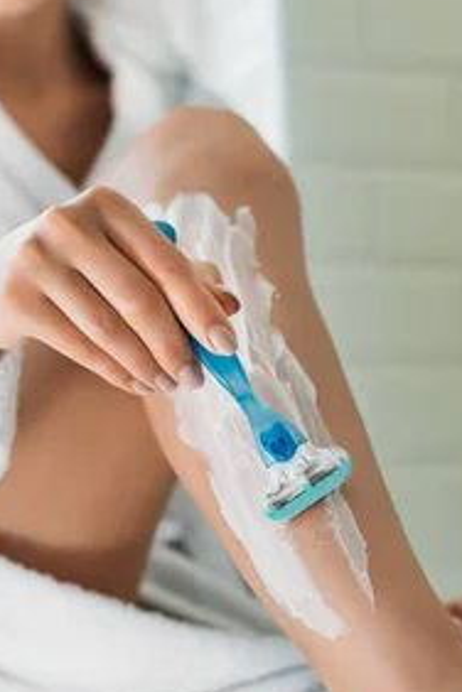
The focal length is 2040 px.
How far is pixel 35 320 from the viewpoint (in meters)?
0.90

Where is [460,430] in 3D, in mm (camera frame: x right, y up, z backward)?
(194, -72, -1716)

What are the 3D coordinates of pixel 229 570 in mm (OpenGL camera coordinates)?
(-1, -157, -1423)

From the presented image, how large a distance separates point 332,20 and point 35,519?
0.70 meters

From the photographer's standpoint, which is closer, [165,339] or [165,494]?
[165,339]

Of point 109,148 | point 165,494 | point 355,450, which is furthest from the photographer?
point 109,148

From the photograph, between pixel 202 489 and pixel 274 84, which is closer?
pixel 202 489

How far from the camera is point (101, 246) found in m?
0.86

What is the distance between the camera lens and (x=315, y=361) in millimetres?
1035

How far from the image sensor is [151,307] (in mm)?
850

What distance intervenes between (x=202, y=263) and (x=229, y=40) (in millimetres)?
783

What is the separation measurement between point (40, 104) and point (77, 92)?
1.4 inches

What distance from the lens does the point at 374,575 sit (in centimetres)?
95

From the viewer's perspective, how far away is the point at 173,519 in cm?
144

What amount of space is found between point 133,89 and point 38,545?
1.70 ft

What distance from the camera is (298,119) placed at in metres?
1.69

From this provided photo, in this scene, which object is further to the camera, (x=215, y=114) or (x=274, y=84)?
(x=274, y=84)

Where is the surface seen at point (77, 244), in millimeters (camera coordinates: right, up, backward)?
(-64, 43, -860)

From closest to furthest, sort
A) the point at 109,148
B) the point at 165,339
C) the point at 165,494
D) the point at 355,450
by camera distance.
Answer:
the point at 165,339 < the point at 355,450 < the point at 165,494 < the point at 109,148

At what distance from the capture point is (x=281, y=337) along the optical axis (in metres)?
1.04

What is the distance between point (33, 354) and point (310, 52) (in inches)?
25.2

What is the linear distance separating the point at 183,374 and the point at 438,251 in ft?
2.92

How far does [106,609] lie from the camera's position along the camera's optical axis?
3.69 feet
